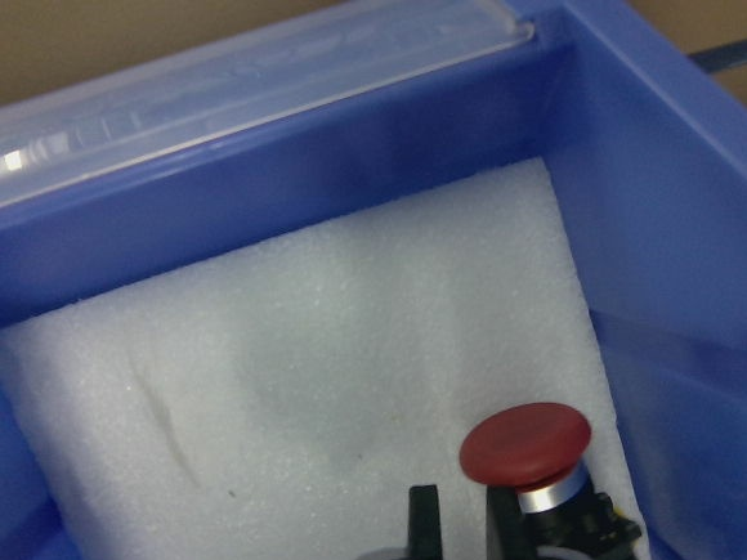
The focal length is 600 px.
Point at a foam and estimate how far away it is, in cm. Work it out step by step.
Position in the image: (233, 415)
Edge pixels: (67, 525), (599, 359)
Apparent size = √((599 − 67)² + (525 − 359)²) = 557 px
Actual size ≈ 17.3 cm
Distance = focal length × actual size / apparent size = 600 × 17.3 / 557 = 18.6 cm
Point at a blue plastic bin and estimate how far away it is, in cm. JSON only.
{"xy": [693, 215], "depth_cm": 12.0}
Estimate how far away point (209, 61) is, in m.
0.15
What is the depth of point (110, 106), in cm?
14.3
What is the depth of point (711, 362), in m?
0.13
